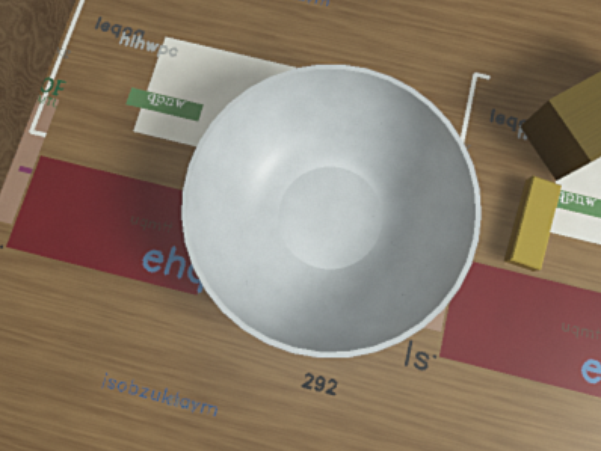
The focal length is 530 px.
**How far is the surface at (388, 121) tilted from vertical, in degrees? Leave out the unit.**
38

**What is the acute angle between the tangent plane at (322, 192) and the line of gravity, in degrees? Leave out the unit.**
90

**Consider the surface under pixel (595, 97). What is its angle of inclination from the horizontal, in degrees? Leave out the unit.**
0

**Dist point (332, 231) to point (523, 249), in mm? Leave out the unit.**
124

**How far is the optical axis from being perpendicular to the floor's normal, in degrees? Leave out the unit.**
81

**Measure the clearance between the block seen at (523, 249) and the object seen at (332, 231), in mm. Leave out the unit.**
45

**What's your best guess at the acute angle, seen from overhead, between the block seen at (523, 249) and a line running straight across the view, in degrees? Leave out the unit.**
70

